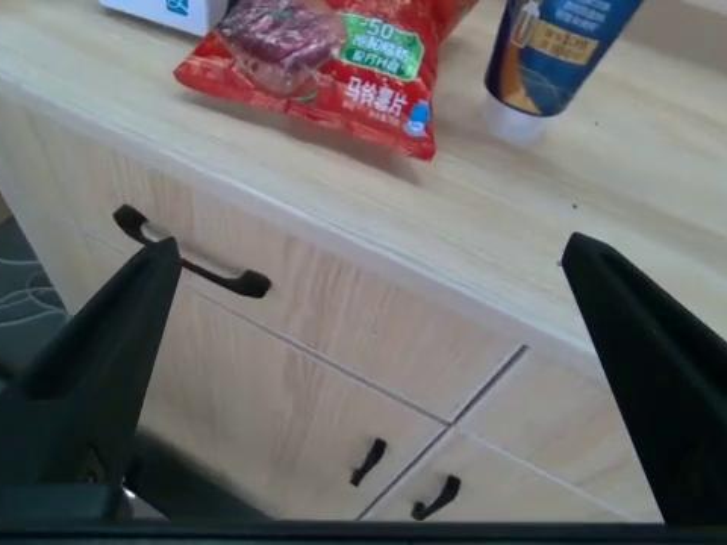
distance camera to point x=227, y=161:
309 mm
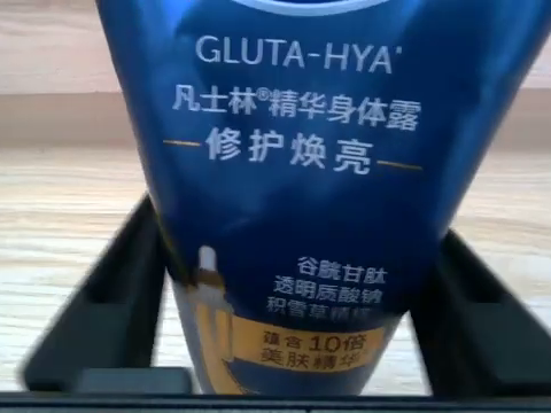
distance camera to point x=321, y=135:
65 mm
